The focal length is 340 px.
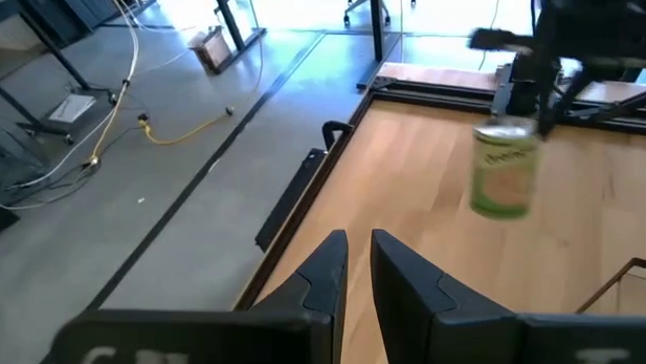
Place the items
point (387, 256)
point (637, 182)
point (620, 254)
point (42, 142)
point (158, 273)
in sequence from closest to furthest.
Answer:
point (387, 256)
point (620, 254)
point (637, 182)
point (158, 273)
point (42, 142)

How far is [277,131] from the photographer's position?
2311mm

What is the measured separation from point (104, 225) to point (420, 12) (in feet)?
9.654

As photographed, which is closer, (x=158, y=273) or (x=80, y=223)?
(x=158, y=273)

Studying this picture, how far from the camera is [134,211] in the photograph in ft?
6.737

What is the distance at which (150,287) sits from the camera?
65.24 inches

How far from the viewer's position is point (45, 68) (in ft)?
11.988

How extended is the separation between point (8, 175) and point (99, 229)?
3.432 ft

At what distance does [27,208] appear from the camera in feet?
7.443

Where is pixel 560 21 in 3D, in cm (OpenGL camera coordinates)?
(19.6, 13.2, -27.6)

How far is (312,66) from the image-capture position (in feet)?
9.212

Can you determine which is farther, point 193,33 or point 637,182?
point 193,33

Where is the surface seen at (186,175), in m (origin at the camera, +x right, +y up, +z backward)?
(-0.876, 0.040, -2.181)

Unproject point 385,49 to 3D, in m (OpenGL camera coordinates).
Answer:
(0.504, 1.059, -2.720)

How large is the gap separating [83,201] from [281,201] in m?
1.731

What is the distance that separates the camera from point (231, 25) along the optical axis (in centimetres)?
307.2

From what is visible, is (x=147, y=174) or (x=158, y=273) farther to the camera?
(x=147, y=174)

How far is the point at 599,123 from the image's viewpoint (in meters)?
0.718

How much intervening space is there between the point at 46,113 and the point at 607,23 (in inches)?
149.10

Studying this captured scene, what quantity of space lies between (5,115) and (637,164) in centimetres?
421.7

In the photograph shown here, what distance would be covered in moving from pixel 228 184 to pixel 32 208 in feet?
4.609

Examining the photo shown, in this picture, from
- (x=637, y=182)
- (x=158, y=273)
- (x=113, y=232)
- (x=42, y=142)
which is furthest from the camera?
(x=42, y=142)

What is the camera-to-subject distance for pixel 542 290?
1.766ft
